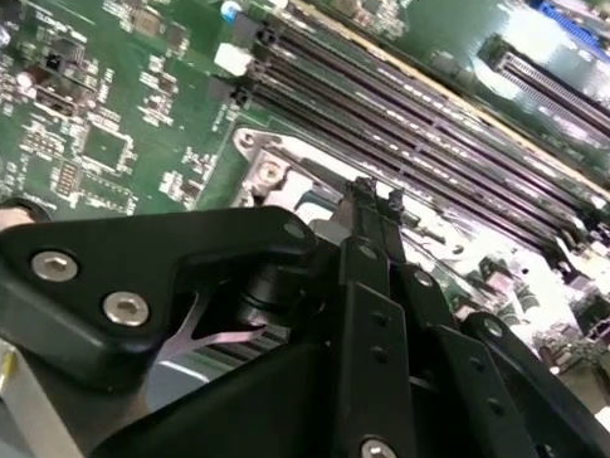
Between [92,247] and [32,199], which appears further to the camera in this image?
[32,199]

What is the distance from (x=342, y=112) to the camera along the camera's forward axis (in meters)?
0.171

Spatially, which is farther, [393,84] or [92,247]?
[393,84]

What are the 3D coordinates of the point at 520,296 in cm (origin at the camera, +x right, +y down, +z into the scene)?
(9.3, 2.9, 21.2)

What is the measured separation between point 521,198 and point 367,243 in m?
0.092

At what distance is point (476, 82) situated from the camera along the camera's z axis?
165 millimetres

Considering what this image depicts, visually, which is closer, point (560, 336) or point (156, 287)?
point (156, 287)

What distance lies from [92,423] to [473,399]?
57 mm

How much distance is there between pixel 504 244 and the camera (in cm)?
19.8

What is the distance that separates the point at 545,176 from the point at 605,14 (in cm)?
9.7

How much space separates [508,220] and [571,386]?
3.91 inches

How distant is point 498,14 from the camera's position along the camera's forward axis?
0.154m

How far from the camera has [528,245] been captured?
192mm

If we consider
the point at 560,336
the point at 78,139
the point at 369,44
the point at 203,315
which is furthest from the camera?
the point at 560,336

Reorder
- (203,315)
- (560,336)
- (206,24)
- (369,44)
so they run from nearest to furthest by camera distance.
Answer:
(203,315) → (369,44) → (206,24) → (560,336)

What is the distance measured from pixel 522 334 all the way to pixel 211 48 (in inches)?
6.98

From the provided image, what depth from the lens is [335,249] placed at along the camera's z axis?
4.79 inches

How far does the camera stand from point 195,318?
97mm

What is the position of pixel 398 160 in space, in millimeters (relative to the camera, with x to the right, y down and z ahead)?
(33, -24, 179)

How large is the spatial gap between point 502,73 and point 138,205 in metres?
0.142

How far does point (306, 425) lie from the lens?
0.232ft

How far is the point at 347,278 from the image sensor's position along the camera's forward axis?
102 millimetres

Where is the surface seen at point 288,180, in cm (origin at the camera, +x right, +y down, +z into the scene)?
(-0.6, -1.7, 18.2)
